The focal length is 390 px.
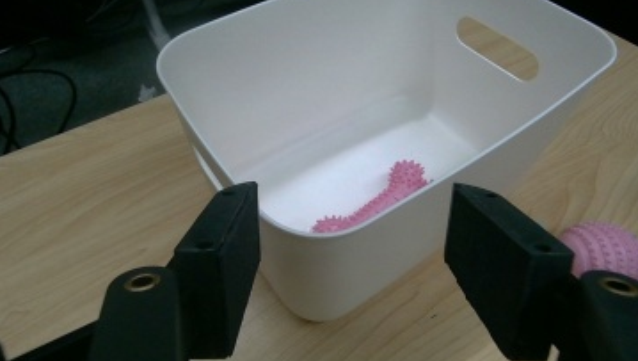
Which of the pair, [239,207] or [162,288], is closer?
[162,288]

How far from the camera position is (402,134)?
0.39 metres

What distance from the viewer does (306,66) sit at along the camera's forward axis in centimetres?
33.0

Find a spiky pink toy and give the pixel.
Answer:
[375, 207]

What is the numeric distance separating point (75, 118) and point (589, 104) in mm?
1468

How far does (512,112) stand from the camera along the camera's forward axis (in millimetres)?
333

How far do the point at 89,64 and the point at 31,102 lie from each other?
254 mm

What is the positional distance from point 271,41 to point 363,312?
0.22 m

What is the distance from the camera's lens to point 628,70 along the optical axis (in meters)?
0.47

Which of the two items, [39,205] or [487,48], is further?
[487,48]

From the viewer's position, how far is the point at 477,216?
0.291 feet

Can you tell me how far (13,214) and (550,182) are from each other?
0.49 metres

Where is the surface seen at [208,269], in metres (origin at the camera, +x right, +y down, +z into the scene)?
(-0.020, 0.017, 0.071)

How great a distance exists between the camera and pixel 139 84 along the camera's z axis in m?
1.44

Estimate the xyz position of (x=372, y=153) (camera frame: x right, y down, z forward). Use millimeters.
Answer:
(52, -26, 378)

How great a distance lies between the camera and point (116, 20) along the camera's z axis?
1689 mm

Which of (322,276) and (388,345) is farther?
(388,345)

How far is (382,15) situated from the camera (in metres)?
0.34
